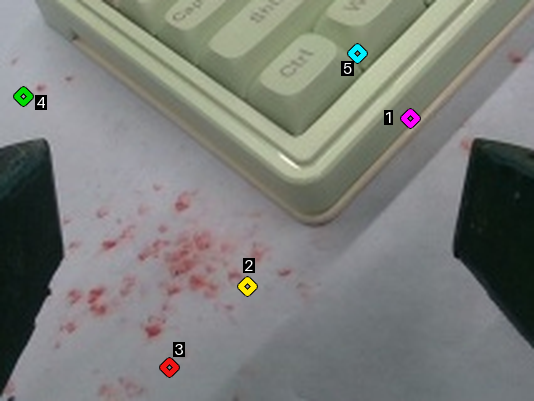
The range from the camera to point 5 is 13.1 centimeters.
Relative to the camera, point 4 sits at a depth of 19.4 centimeters.
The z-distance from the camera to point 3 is 13.1 centimeters.
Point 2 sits 13.6 centimeters from the camera.
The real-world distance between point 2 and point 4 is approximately 11.9 centimeters.
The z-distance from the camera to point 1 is 13.6 centimeters.
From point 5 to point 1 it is 2.1 centimeters.
